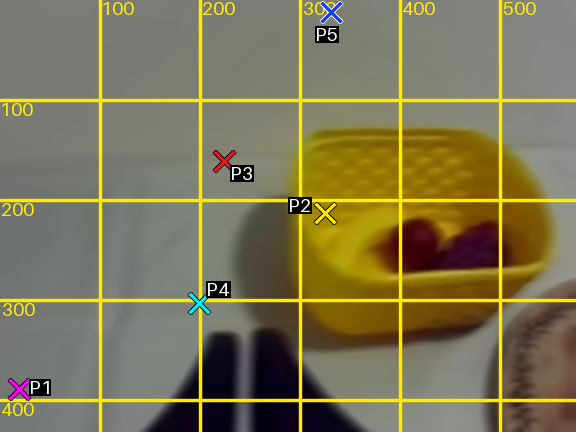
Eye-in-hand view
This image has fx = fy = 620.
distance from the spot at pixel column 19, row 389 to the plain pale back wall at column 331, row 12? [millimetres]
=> Roughly 485 mm
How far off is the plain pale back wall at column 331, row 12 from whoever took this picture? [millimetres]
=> Roughly 630 mm
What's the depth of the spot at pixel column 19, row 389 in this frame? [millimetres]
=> Roughly 495 mm
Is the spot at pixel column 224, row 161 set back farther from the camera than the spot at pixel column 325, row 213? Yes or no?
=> Yes
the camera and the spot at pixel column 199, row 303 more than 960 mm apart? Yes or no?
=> No
